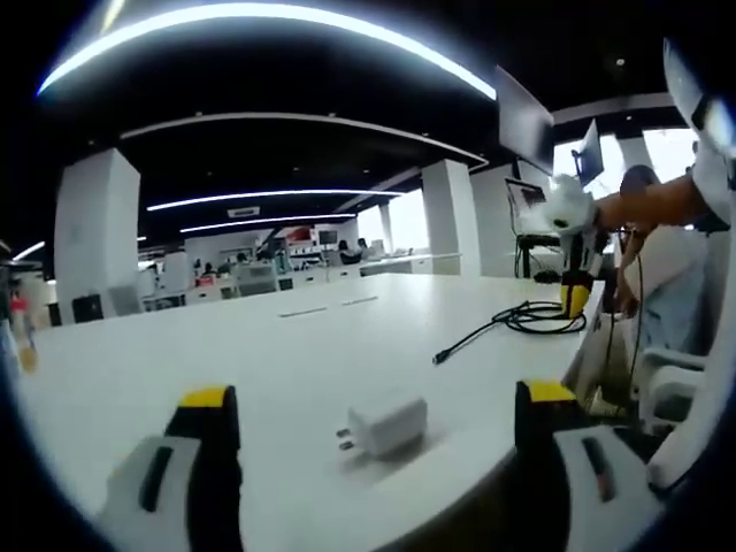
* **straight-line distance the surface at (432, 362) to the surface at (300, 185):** 5.380m
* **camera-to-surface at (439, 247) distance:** 4.858m
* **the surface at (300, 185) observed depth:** 4.947m
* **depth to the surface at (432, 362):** 0.270m
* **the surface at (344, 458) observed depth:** 0.133m
